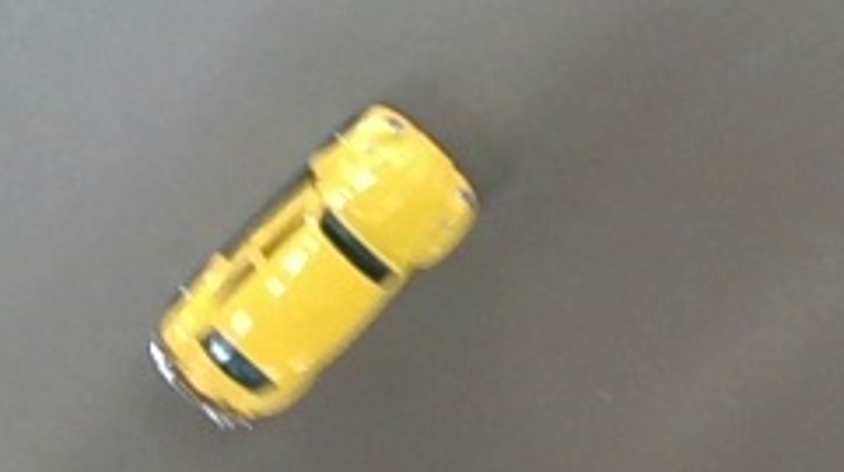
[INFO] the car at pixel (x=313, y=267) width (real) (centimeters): 4.6
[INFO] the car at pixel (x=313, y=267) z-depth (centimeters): 39.9
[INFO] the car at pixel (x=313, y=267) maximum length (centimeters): 10.6
